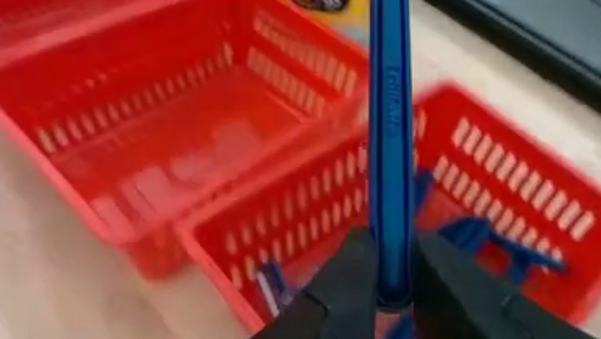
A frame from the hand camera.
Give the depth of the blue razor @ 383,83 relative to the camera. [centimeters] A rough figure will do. 11 cm
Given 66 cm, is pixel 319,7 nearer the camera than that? yes
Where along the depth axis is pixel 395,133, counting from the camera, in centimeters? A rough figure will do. 10 cm
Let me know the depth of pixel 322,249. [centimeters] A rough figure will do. 24 cm
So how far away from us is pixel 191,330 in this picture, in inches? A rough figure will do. 8 in
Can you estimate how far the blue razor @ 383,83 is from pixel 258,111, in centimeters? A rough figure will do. 20 cm
